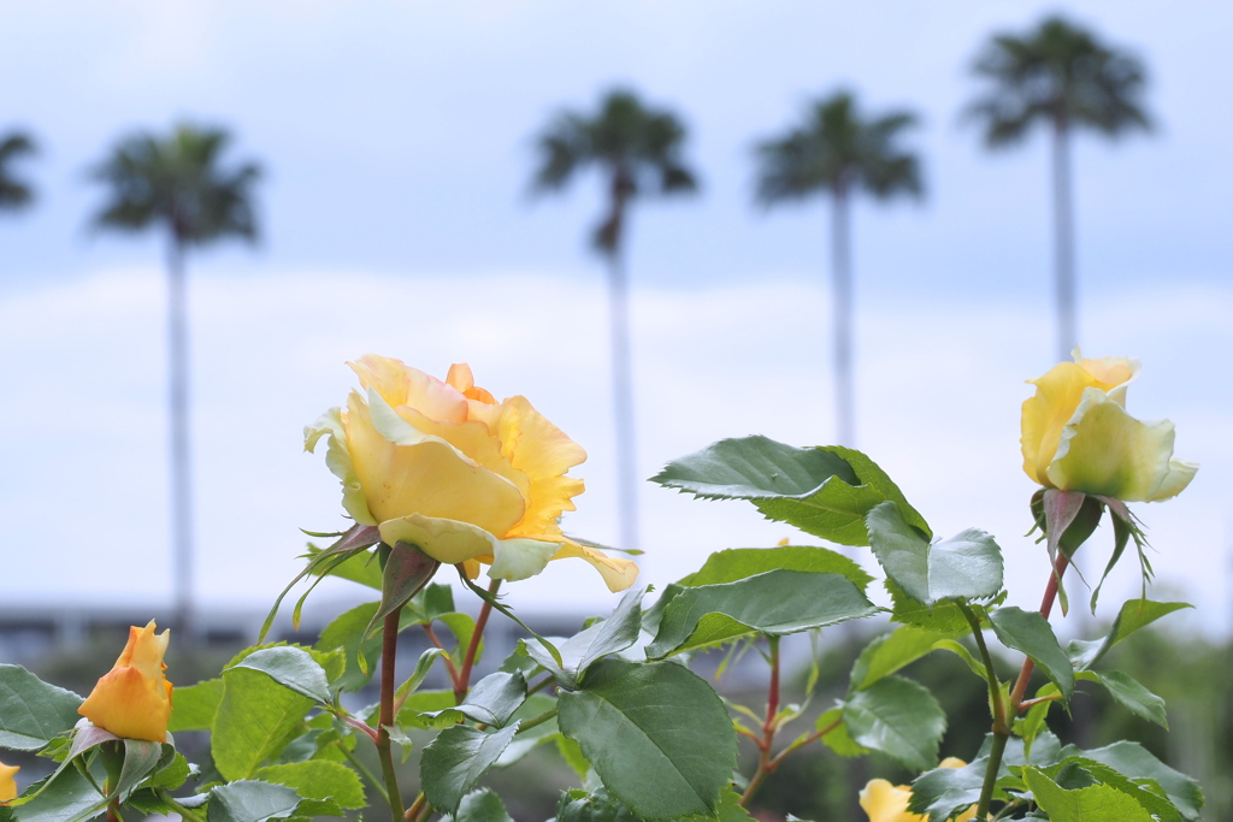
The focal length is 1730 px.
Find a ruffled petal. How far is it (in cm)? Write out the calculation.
Position in the image: (470, 546)
Endpoints: (379, 525), (547, 563)
Span in the image = sqrt((547 - 379)**2 + (563 - 525)**2) = 172 px
Actual span ~ 4.5 cm
Depth = focal length * actual span / span in the image = 1730 * 4.5 / 172 = 45.3 cm
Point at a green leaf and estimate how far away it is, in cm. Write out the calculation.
Position in the image: (791, 483)
Endpoints: (668, 463), (922, 518)
Span in the image = sqrt((922 - 668)**2 + (518 - 463)**2) = 260 px
Actual span ~ 7.6 cm
Depth = focal length * actual span / span in the image = 1730 * 7.6 / 260 = 50.6 cm
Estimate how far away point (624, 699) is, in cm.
46.5
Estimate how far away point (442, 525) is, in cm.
45.8
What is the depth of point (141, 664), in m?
0.491
